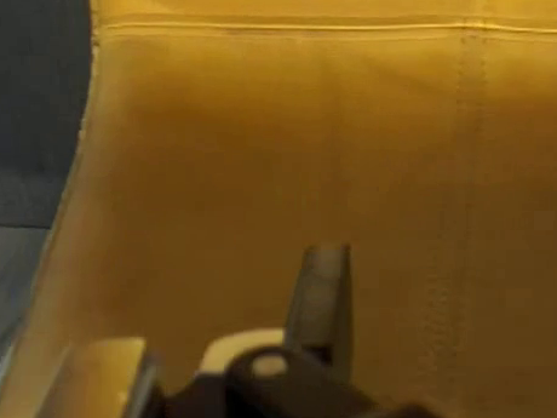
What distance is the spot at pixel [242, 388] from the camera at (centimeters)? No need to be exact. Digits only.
11
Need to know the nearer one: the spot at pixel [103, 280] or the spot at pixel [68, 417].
spot at pixel [68, 417]
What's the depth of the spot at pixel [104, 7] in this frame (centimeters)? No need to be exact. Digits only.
52
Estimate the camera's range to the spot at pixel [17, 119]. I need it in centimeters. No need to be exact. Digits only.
160
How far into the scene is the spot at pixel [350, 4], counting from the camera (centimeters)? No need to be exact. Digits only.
48
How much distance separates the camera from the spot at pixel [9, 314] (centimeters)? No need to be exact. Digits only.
158
